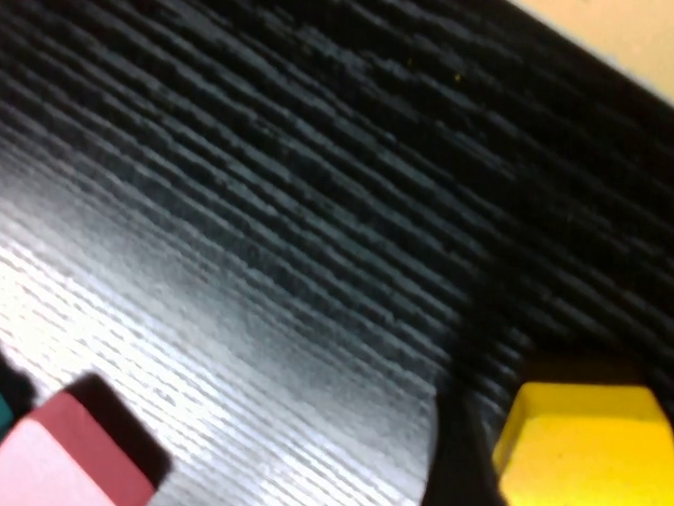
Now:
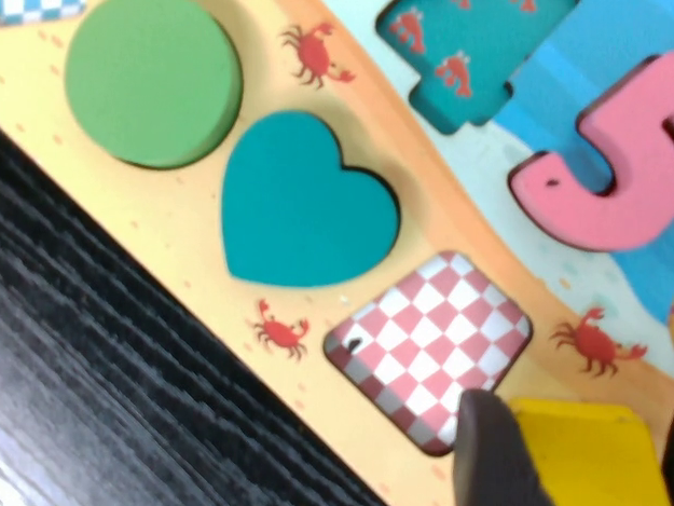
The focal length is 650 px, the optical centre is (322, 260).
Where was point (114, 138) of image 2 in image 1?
out of view
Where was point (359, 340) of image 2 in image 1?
out of view
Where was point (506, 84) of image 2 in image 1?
out of view
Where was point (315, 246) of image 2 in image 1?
out of view
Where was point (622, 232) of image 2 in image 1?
out of view
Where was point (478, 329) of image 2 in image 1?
out of view
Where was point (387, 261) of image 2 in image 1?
out of view
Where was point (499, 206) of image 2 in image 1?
out of view
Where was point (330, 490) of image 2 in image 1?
[439, 30]
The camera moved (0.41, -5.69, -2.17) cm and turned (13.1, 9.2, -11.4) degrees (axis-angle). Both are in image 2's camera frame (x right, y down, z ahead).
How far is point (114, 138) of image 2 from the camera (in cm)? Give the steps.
Same point in image 1: out of view, so can't triangulate
Estimated depth ≈ 12.5 cm
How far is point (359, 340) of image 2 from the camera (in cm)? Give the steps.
Same point in image 1: out of view, so can't triangulate
Estimated depth ≈ 13.3 cm
